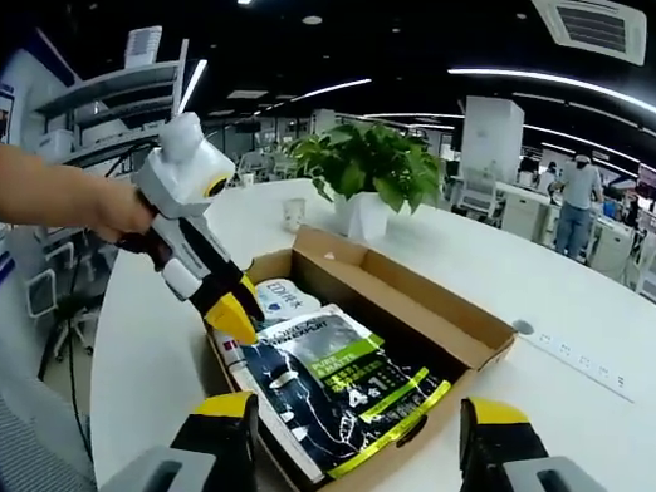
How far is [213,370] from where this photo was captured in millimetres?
270

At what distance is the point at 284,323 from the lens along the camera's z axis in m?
0.257

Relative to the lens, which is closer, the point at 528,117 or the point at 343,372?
the point at 343,372

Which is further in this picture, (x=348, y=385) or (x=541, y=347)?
(x=541, y=347)

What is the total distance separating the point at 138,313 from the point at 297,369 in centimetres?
35.1

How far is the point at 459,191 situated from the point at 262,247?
318.3cm

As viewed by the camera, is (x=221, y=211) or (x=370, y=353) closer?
(x=370, y=353)

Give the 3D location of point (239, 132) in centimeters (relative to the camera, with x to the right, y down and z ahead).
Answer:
(-222.5, -282.9, 589.8)

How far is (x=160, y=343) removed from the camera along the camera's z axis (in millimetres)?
305

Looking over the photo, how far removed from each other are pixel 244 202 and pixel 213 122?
5.957m

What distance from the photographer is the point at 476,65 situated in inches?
114.30

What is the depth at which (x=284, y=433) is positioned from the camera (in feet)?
0.473

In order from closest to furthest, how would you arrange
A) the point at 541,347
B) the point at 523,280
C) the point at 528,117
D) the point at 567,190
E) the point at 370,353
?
the point at 370,353, the point at 541,347, the point at 523,280, the point at 567,190, the point at 528,117

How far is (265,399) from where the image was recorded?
0.171 meters

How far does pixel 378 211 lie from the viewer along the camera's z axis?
25.76 inches

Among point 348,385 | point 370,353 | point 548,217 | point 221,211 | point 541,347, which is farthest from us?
point 548,217

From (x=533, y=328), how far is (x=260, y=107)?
6904mm

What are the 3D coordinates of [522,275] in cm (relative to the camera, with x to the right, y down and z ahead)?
(45.5, 5.9, 50.3)

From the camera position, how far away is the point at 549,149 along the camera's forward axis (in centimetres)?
412.4

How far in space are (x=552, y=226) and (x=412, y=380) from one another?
335.0cm

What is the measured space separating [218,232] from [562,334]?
0.861 m

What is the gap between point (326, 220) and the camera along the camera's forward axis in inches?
33.46

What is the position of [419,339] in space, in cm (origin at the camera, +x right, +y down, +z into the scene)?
(7.8, 8.0, 20.9)
